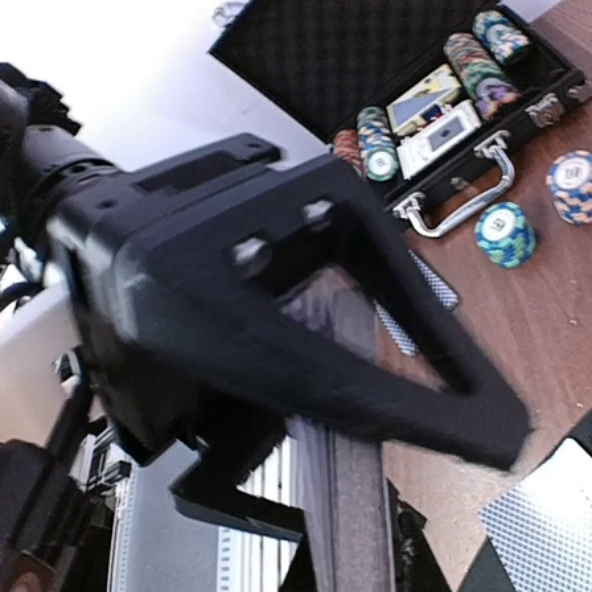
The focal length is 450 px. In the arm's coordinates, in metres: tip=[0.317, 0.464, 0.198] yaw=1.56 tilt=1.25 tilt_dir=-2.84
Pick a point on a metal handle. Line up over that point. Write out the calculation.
Metal handle: at (493, 147)
Going straight down, the gripper lands at: (590, 547)
Gap right in the picture ≈ 0.025 m (as if seen from straight overhead; perspective puts the point's pixel left of the landing spot)
Gap up in the picture ≈ 0.300 m
Picture right, in the arm's axes = (cos(yaw), sin(yaw)) = (cos(1.56), sin(1.56)) = (0.011, 1.000)
Picture up, in the arm's axes = (-sin(yaw), cos(yaw)) = (-1.000, 0.011)
Move = gap right × picture right + gap up × picture up = 0.025 × (0.011, 1.000) + 0.300 × (-1.000, 0.011) = (-0.300, 0.028) m
Target = tip + move = (0.317, 0.464) + (-0.300, 0.028) = (0.017, 0.492) m
Length of the move = √((-0.300)² + 0.028²) = 0.301 m
Already lined up (within 0.02 m)? 0.301 ≥ 0.02, so no
